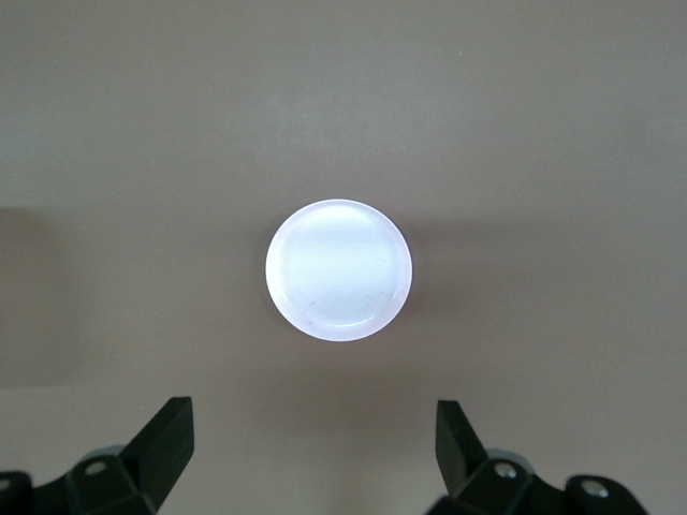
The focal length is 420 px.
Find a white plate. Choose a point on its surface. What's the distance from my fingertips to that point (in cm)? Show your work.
Where the fingertips would meet: pixel (318, 410), depth ~ 16.4 cm
White plate: pixel (337, 267), depth ~ 53.9 cm
Forward = object depth - fingertip depth = 53.9 - 16.4 = 37.5 cm
Right of the fingertips ~ 0.0 cm
Down from the fingertips ~ -4.9 cm
Straight-line distance = sqrt(forward**2 + right**2 + down**2) = sqrt(37.5**2 + 0.0**2 + (-4.9)**2) = 37.8 cm
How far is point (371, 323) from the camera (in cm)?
54.5
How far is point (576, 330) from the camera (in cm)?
54.7
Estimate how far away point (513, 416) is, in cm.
57.6
